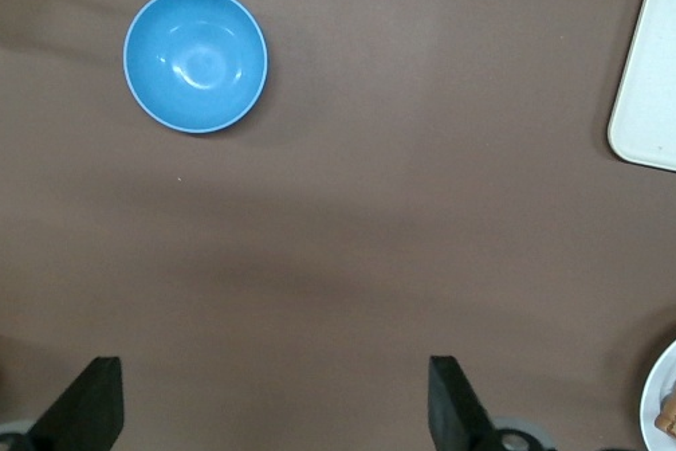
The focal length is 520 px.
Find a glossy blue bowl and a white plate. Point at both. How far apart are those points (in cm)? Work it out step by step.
Glossy blue bowl: at (193, 44), depth: about 52.1 cm
White plate: at (664, 446), depth: about 58.2 cm
Gap across the image: about 67.7 cm
Depth gap = 58.2 - 52.1 = 6.1 cm
Total distance = sqrt(gap across the image^2 + depth gap^2) = sqrt(67.7^2 + 6.1^2) = 68.0 cm
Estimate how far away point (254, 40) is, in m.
0.499
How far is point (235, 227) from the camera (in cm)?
55.9
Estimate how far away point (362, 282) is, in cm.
57.0
